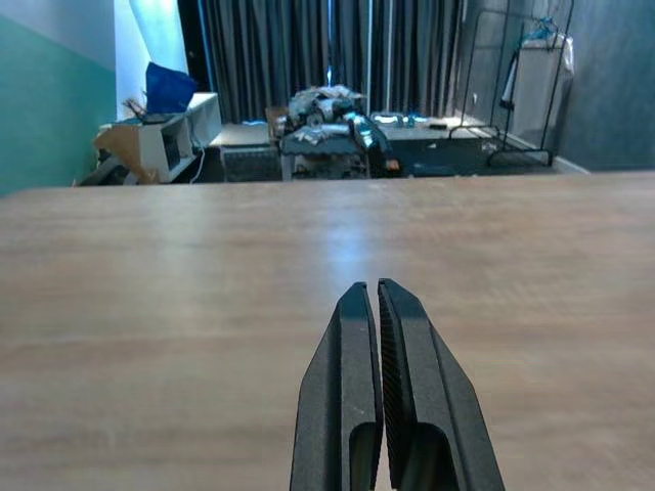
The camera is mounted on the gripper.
[request] how about the point at (632, 429), is it farther than 40 centimetres from the camera
Answer yes or no.
[reply] No.
[request] Need depth of the point at (319, 141) from the camera. Answer in cm. Write numbers in words.
[reply] One hundred seventy-six centimetres.
[request] need distance the point at (43, 452) to the point at (319, 141)
Answer in cm. Write numbers in words.
[reply] One hundred sixty-three centimetres.
